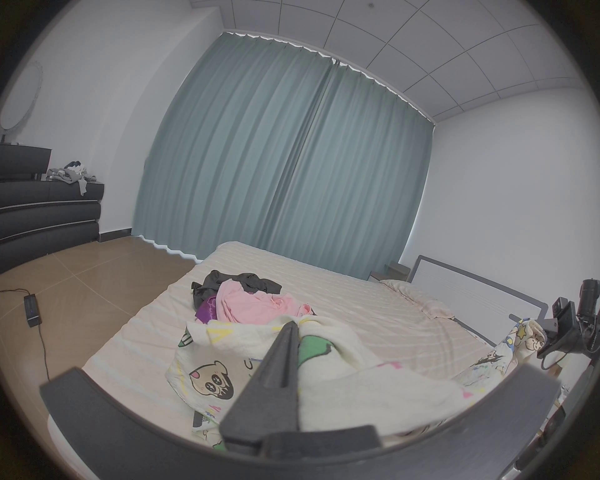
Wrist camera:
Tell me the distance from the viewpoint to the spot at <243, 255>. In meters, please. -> 1.054 meters
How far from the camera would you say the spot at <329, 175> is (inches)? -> 63.1 inches
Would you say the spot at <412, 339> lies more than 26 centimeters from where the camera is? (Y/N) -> Y
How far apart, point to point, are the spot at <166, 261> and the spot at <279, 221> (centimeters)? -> 119.9 centimeters
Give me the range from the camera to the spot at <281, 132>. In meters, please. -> 1.453 meters
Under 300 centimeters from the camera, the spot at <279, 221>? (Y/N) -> Y
